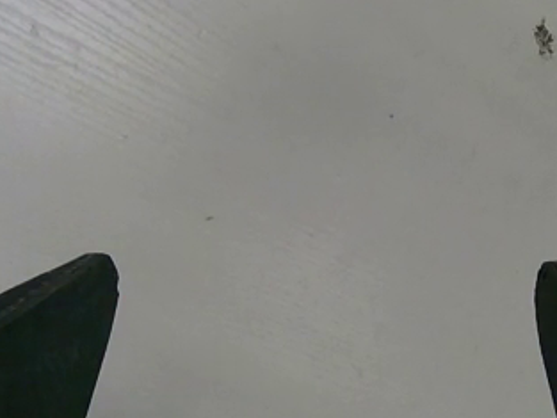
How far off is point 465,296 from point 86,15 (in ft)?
0.797

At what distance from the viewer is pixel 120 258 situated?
0.321 metres

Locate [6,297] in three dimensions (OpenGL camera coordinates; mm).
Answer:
(-45, -15, -121)

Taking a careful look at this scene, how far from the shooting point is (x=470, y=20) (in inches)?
15.06

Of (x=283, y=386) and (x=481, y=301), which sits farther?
(x=481, y=301)

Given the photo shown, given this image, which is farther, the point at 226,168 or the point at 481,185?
the point at 481,185

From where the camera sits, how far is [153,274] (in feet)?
1.069

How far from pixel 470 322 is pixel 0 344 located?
1.052 feet

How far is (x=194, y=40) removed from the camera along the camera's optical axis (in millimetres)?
330

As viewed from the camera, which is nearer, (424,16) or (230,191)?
(230,191)

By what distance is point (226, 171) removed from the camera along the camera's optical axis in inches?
13.24

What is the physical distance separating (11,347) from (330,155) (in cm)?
25.9

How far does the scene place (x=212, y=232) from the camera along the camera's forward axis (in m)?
0.335

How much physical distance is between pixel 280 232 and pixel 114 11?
12.8 cm

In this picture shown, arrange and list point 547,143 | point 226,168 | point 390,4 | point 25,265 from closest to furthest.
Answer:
point 25,265
point 226,168
point 390,4
point 547,143

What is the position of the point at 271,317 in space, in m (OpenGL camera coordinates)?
(-0.003, -0.053, -0.345)

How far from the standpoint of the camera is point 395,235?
36.9 centimetres

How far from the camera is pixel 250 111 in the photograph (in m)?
0.340

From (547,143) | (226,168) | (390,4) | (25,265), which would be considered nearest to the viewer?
(25,265)

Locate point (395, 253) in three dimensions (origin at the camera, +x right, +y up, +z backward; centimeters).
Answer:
(6.3, -2.4, -36.9)

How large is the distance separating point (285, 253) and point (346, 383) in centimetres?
7.6

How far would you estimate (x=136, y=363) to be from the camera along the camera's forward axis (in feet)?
1.062

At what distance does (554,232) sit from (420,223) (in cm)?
9.4
